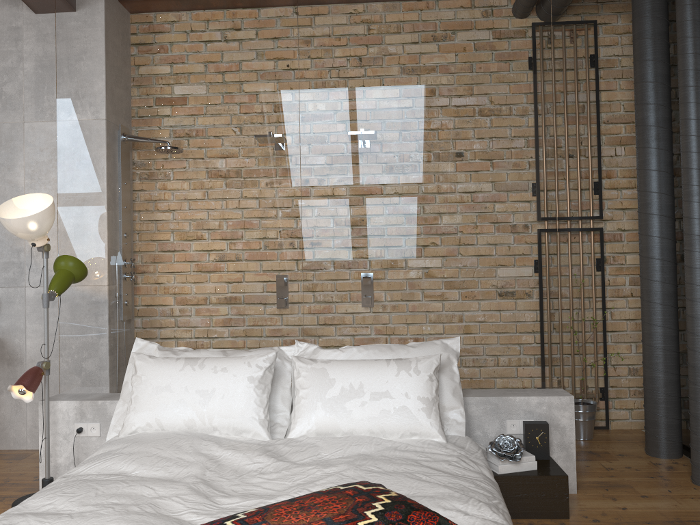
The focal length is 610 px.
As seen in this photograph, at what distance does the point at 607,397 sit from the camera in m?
4.23

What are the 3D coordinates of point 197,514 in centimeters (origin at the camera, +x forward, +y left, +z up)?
(194, 49, -81)

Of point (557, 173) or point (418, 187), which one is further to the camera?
point (557, 173)

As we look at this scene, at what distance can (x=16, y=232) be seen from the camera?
2.90 meters

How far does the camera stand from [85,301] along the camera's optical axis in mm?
3462

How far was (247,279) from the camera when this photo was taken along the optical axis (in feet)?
11.2

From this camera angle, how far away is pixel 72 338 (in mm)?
3461

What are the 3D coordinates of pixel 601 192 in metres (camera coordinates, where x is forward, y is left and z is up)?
(4.26, -1.77, 0.49)

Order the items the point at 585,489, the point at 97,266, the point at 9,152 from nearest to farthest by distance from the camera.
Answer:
the point at 585,489, the point at 97,266, the point at 9,152

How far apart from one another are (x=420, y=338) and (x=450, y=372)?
37 centimetres

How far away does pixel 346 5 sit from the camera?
3.41m

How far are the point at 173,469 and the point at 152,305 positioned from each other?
4.25ft

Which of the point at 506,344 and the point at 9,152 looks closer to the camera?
the point at 506,344

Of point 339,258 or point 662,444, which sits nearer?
point 339,258

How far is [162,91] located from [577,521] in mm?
3091

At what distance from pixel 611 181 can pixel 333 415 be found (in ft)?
9.29

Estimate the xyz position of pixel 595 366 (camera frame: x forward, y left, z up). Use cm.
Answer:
(397, -161, -68)

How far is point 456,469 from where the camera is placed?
7.68ft

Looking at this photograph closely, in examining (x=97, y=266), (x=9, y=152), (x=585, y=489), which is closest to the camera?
(x=585, y=489)

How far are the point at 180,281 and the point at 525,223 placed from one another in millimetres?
1951

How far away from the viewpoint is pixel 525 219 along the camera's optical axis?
131 inches

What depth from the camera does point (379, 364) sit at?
2.87 metres

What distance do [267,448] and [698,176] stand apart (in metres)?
2.56
